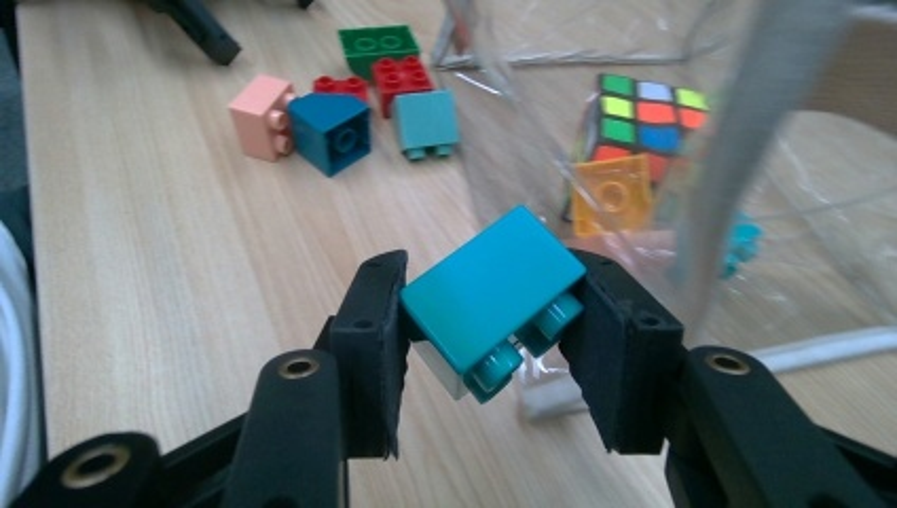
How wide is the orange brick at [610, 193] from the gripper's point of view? I'd put it at 0.03 meters.
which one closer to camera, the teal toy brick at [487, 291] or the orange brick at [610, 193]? The teal toy brick is closest.
